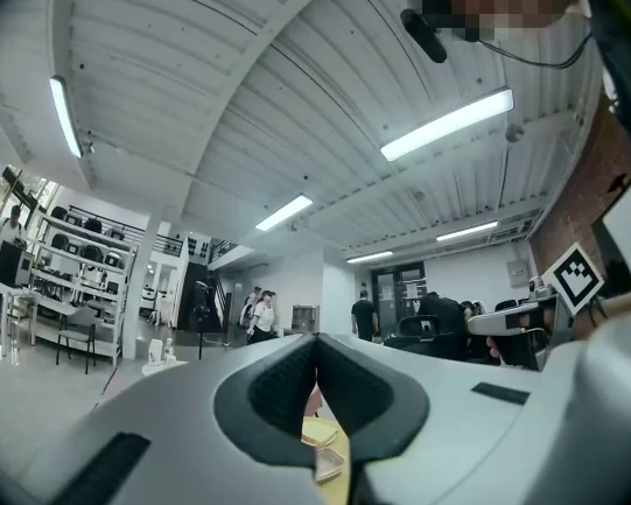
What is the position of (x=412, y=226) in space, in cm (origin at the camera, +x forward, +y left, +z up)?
(347.7, -207.1, 53.7)

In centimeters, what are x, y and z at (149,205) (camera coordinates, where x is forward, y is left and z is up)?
(263.3, 327.5, 89.6)

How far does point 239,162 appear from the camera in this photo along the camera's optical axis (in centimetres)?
200.7

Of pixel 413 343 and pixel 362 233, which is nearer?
pixel 413 343

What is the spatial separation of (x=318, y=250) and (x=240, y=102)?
12.018ft

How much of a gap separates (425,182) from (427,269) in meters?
3.183

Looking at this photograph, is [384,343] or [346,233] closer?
[384,343]

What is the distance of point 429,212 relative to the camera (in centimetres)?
291.8

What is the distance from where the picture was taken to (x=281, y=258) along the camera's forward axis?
545.3 centimetres

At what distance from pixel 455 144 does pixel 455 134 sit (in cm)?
14.3

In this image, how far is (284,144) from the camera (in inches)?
69.31

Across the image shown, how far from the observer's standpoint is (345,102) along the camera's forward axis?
50.29 inches

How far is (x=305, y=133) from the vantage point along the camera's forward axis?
162.8 cm

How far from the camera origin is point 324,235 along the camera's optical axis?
400.9 centimetres

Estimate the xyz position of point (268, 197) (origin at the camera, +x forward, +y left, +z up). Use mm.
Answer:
(2735, 761, 894)

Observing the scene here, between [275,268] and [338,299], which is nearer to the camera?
[338,299]

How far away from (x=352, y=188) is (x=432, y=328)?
2.070 m

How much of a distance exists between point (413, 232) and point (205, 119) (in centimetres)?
419.2

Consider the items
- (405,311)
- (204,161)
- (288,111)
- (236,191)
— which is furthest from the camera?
(405,311)

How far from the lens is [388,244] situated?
4080mm

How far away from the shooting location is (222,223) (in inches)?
142.82

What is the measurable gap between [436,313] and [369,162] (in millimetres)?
1989

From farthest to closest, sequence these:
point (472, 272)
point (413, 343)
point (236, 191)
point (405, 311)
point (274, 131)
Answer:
point (405, 311) → point (472, 272) → point (236, 191) → point (274, 131) → point (413, 343)
